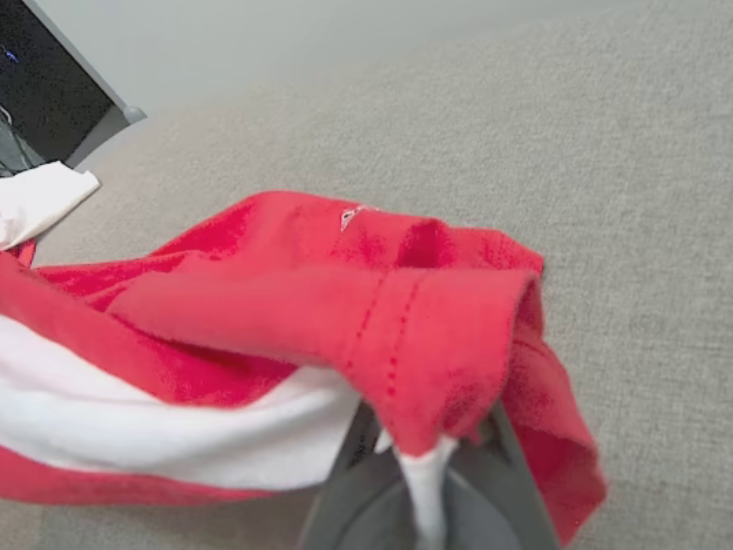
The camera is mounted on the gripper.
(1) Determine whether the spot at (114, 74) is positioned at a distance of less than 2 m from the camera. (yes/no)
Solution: Yes
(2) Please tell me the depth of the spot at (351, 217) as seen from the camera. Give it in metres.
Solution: 0.293 m
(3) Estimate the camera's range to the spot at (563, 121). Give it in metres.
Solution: 0.316 m
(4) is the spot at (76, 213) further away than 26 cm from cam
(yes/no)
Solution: Yes
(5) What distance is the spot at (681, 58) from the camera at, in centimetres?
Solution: 31.0 cm
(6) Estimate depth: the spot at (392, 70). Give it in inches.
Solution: 18.5 in
